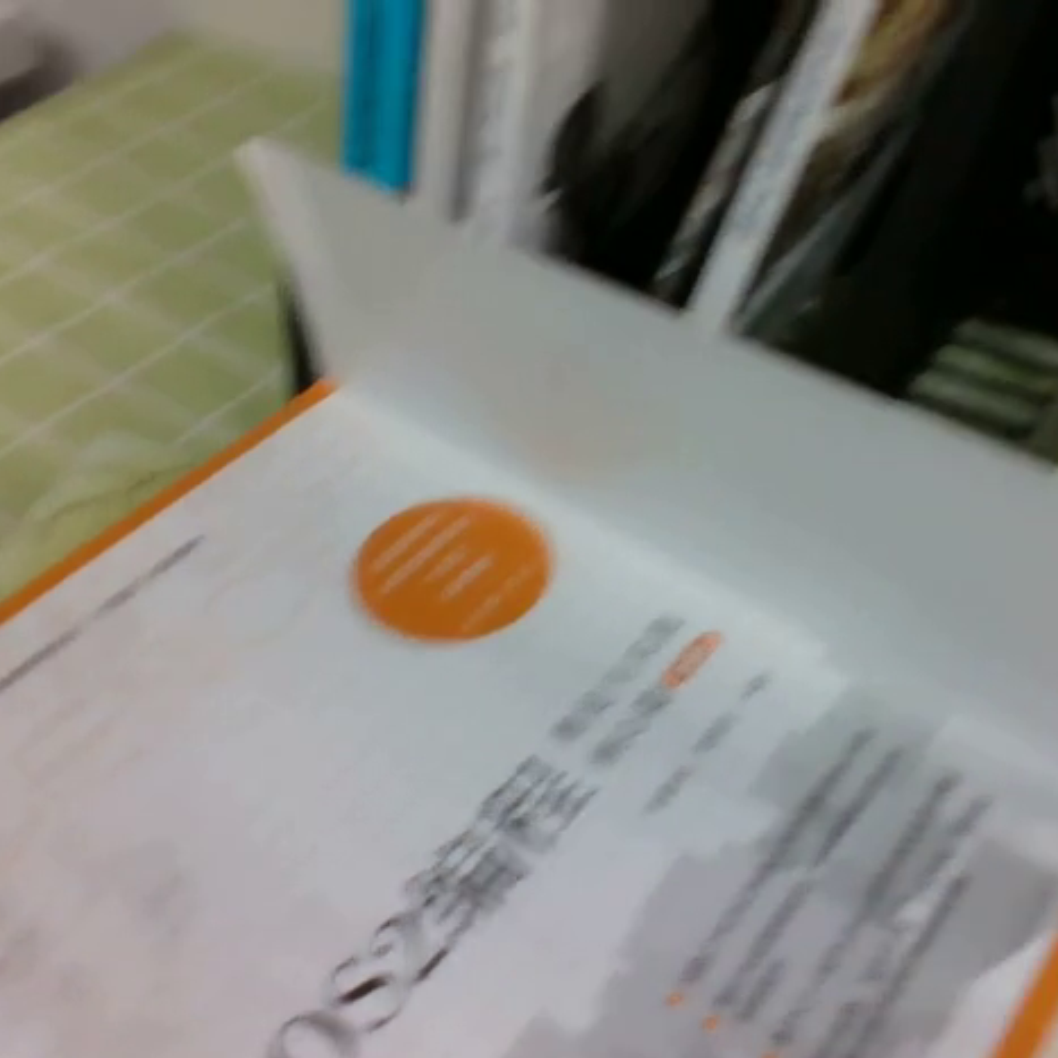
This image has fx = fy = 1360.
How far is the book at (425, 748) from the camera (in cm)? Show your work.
Physical span ≈ 24.6 cm
Edge pixels: (37, 586), (1049, 1010)
Span in pixels = √((1049 − 37)² + (1010 − 586)²) = 1097 px
Distance = focal length × physical span ÷ span in pixels = 1360 × 24.6 ÷ 1097 = 30.5 cm
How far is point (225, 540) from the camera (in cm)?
34.5
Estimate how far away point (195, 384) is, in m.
0.550
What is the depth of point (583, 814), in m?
0.294
